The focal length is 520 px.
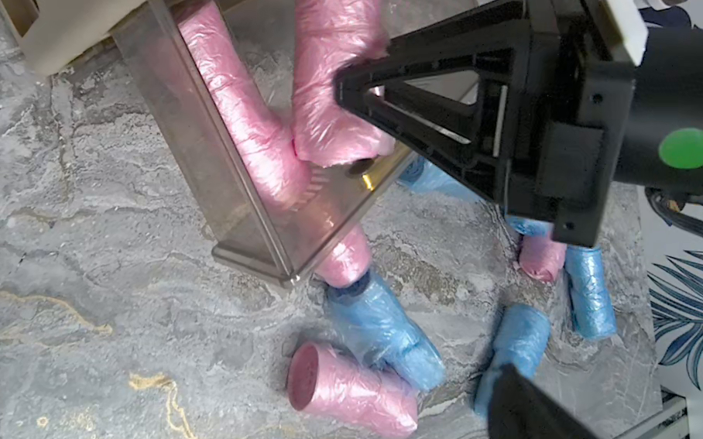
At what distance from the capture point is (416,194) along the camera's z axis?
0.480 m

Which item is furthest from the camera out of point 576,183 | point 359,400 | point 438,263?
point 438,263

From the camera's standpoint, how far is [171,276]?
1.070 ft

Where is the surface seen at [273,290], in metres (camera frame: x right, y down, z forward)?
(-0.058, 0.045, 0.381)

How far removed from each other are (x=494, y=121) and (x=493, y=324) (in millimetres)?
356

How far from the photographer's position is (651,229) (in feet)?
2.741

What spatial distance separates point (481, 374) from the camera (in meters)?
0.543

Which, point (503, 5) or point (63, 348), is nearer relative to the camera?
point (503, 5)

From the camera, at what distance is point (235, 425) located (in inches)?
14.37

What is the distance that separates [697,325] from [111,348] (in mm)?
784

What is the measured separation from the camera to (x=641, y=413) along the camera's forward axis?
0.763 metres

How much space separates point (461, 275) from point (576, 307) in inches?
7.52

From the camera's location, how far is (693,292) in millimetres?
824

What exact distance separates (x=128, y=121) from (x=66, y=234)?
0.240 ft

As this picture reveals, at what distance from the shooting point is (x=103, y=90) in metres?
0.287

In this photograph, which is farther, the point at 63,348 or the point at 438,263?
the point at 438,263

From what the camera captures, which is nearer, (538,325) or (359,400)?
(359,400)

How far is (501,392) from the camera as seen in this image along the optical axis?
0.373ft

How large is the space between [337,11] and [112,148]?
0.158 metres

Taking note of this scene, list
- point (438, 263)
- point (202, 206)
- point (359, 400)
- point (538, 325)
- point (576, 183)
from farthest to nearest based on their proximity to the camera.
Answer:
point (538, 325)
point (438, 263)
point (359, 400)
point (202, 206)
point (576, 183)

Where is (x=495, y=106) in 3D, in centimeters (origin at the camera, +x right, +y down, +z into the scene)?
(5.7, -4.6, 22.6)

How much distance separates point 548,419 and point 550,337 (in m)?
0.557

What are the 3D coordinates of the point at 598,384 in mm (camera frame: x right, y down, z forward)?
(261, 160, 691)
